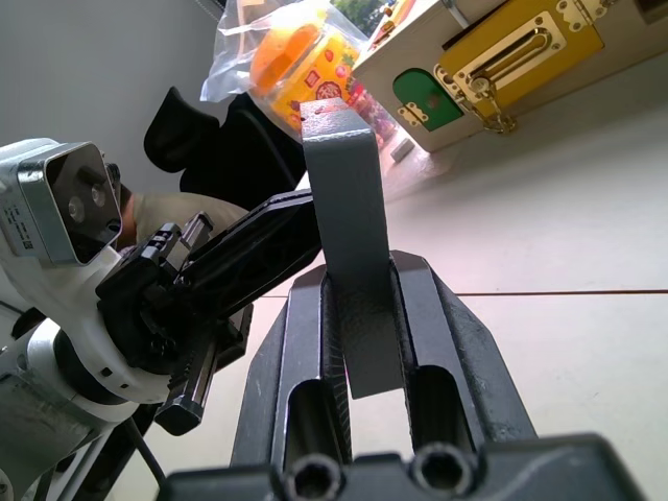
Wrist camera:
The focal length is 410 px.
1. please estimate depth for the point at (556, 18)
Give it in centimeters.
around 28.2 cm
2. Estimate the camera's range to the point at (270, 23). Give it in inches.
around 20.5 in
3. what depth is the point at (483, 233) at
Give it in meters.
around 0.298 m
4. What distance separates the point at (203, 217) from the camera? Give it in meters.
around 0.215 m
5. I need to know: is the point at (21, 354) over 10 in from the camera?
no
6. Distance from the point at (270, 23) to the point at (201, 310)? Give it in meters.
around 0.477 m
